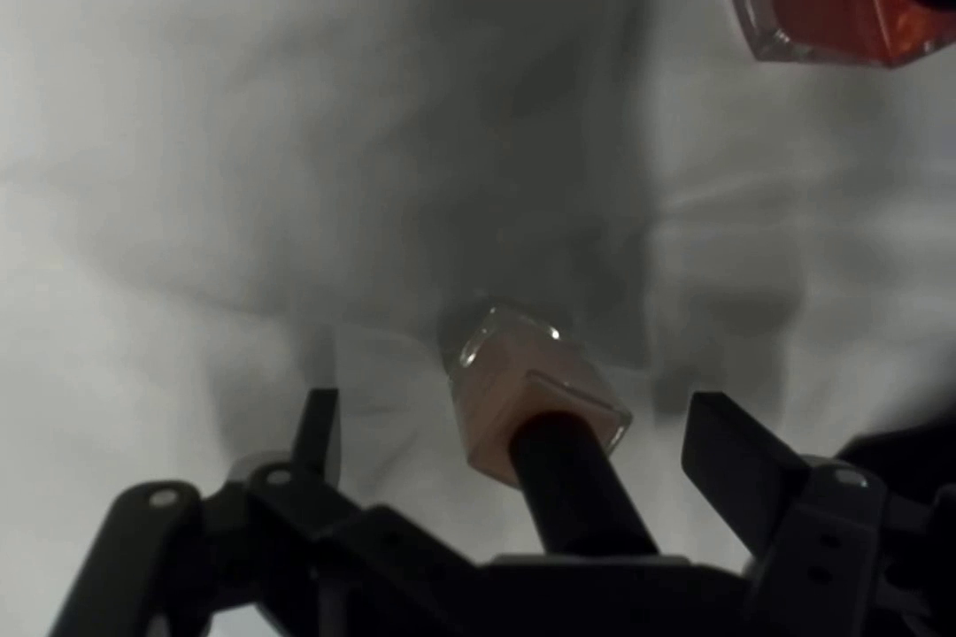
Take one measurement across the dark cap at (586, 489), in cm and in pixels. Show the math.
Physical size ≈ 1.8 cm
Edge pixels: (534, 519), (616, 474)
Apparent size = √((616 − 534)² + (519 − 474)²) = 94 px
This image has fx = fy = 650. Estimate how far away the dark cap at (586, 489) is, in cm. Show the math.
Depth = focal length × physical size ÷ apparent size = 650 × 1.8 ÷ 94 = 12.4 cm
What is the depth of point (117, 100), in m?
0.146
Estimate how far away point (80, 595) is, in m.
0.087
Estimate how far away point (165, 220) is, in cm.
15.7
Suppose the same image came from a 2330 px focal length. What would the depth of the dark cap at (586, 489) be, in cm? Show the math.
Depth = focal length × physical size ÷ apparent size = 2330 × 1.8 ÷ 94 = 44.6 cm
